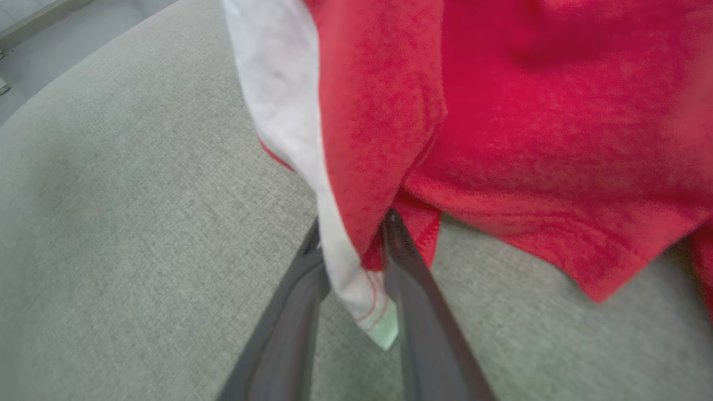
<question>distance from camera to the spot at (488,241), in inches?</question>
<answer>Its depth is about 4 in.</answer>
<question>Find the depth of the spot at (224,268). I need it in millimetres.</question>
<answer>Depth: 127 mm.</answer>
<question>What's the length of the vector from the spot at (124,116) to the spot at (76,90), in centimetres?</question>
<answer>9 cm</answer>
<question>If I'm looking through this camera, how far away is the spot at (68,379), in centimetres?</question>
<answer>12 cm.</answer>
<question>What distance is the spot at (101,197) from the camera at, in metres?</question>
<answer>About 0.17 m.</answer>
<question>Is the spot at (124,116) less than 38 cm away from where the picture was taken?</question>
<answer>yes</answer>
